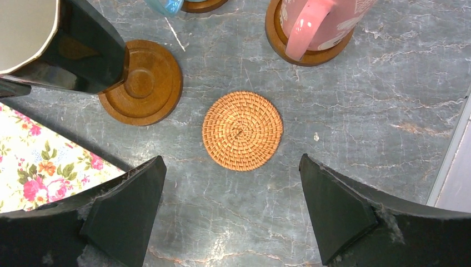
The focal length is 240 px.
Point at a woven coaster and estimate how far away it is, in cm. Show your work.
Pixel: (242, 130)
Endpoints: (223, 167), (259, 95)
Apparent size = √((259 - 223)² + (167 - 95)²) = 80 px
Physical size ≈ 10.0 cm
Depth = focal length · physical size / apparent size = 240 · 10.0 / 80 = 30.0 cm
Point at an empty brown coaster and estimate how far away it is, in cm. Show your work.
Pixel: (145, 89)
Endpoints: (124, 123), (165, 48)
Apparent size = √((165 - 124)² + (123 - 48)²) = 85 px
Physical size ≈ 10.7 cm
Depth = focal length · physical size / apparent size = 240 · 10.7 / 85 = 30.2 cm
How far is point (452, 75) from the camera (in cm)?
29.3
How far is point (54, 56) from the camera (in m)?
0.158
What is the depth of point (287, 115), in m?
0.301
